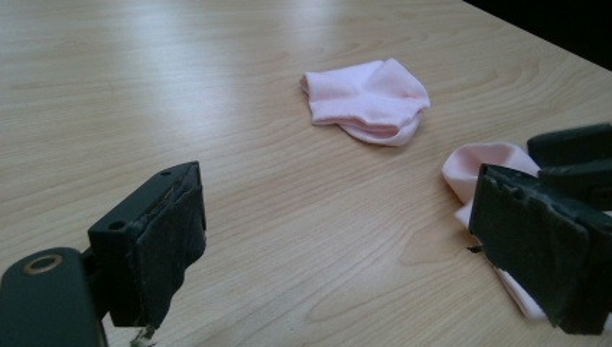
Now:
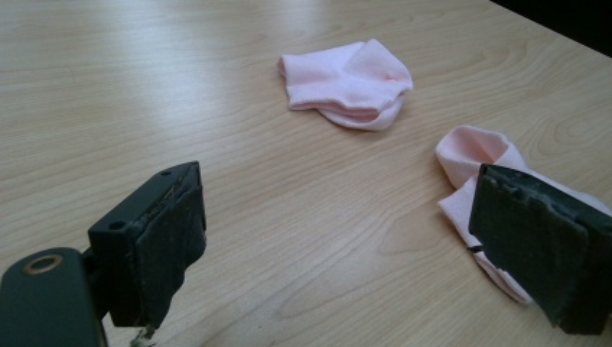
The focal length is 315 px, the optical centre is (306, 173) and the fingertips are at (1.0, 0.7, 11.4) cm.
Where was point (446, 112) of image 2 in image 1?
[461, 129]
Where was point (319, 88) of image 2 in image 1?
[341, 105]
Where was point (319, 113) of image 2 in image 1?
[341, 128]
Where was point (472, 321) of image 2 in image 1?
[491, 331]
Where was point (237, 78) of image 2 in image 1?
[262, 94]
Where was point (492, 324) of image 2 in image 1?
[511, 334]
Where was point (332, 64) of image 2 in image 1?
[353, 81]
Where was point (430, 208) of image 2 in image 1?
[448, 222]
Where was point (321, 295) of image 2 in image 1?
[347, 301]
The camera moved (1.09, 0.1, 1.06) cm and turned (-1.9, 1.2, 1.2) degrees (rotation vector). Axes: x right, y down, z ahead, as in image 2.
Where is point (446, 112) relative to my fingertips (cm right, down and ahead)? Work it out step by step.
Same point in image 1: (461, 129)
Lens distortion: small
Corrected for the turn = (461, 129) rotated by (1.9, -1.2, -1.2) degrees = (453, 116)
Shift in x = 453 - 446 = 7 px, too small to triangulate
Depth by eye ≈ 25.5 cm
Right of the camera ≈ 11.5 cm
Down from the camera ≈ -5.0 cm
Offset = (right, down, depth) - fingertips = (11.5, -5.0, 25.5) - (1.0, 0.7, 11.4) = (10.5, -5.7, 14.1) cm
Would the fingertips close on that exact spot? no
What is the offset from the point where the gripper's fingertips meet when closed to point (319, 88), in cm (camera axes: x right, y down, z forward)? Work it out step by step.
Same point in image 1: (341, 105)
Lens distortion: small
Corrected for the turn = (341, 105) rotated by (1.9, -1.2, -1.2) degrees = (333, 93)
Shift in x = 333 - 319 = 14 px
Pixels from centre = 333 - 306 = 27 px
Depth = (focal length × move right - pixels from centre × move ahead) / shift = (315 × 1.09 - 27 × 1.06) / 14 = (343.35 - 28.62) / 14 = 314.73 / 14 = 22.5 cm
Right of the camera = (x - centre x) × depth / focal length = (319 - 306) × 22.5 / 315 = 0.9 cm
Down from the camera = (y - centre y) × depth / focal length = (88 - 173) × 22.5 / 315 = -6.1 cm
Offset = (right, down, depth) - fingertips = (0.9, -6.1, 22.5) - (1.0, 0.7, 11.4) = (-0.1, -6.8, 11.1) cm
Would the fingertips close on that exact spot? no
